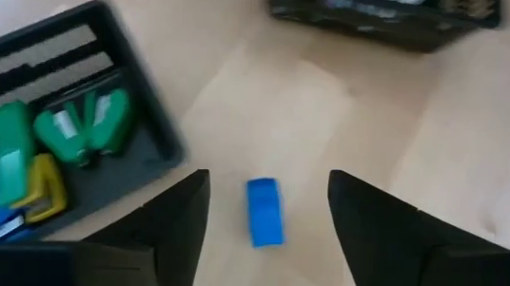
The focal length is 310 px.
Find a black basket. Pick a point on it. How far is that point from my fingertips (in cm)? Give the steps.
Where the fingertips would meet: pixel (268, 183), depth ≈ 11.0 cm
Black basket: pixel (420, 28), depth ≈ 20.3 cm
Ahead = object depth - fingertip depth = 20.3 - 11.0 = 9.3 cm
Right of the fingertips ≈ 11.0 cm
Down from the fingertips ≈ -8.7 cm
Distance = √(ahead² + right² + down²) = √(9.3² + 11.0² + (-8.7)²) = 16.8 cm
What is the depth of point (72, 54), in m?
0.194
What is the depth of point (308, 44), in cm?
23.8
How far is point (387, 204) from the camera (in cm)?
7.7
